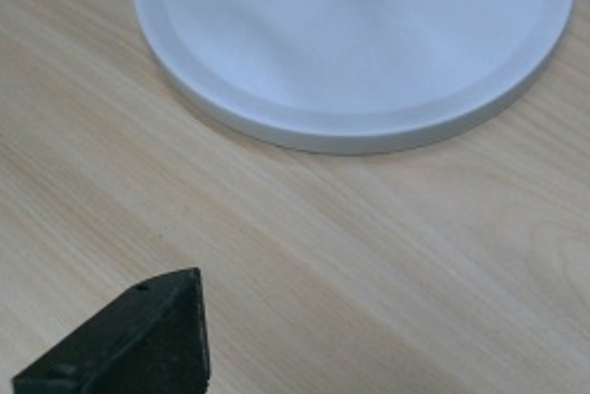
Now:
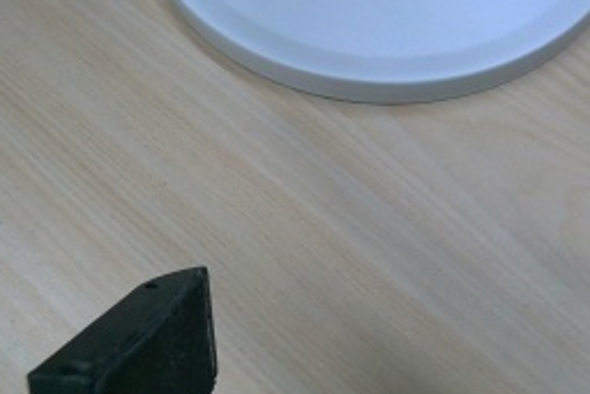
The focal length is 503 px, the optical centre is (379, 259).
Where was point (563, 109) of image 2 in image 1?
[521, 151]
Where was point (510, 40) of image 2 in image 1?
[468, 93]
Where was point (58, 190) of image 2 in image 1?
[63, 246]
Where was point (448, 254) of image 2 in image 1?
[422, 288]
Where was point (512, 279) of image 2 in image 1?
[482, 308]
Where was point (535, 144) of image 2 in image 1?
[497, 183]
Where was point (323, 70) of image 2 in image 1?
[302, 127]
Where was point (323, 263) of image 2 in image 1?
[307, 302]
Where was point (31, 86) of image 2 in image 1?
[38, 154]
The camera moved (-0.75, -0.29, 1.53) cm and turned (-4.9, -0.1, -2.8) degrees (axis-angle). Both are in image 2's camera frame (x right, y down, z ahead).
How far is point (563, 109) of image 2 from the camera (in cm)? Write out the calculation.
In image 1: (521, 151)
Lens distortion: small
Corrected for the turn = (521, 151) rotated by (4.9, 0.1, 2.8) degrees = (531, 112)
Shift in x = 531 - 563 = -32 px
Pixels from centre = 531 - 379 = 152 px
Depth = (focal length * move right - pixels from centre * move ahead) / shift = (503 * (-0.75) - 152 * 1.53) / (-32) = (-377.25 - 232.56) / (-32) = -609.81 / (-32) = 19.1 cm
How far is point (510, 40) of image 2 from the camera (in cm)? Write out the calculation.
In image 1: (468, 93)
Lens distortion: small
Corrected for the turn = (468, 93) rotated by (4.9, 0.1, 2.8) degrees = (481, 49)
Shift in x = 481 - 510 = -29 px
Pixels from centre = 481 - 379 = 102 px
Depth = (focal length * move right - pixels from centre * move ahead) / shift = (503 * (-0.75) - 102 * 1.53) / (-29) = (-377.25 - 156.06) / (-29) = -533.31 / (-29) = 18.4 cm
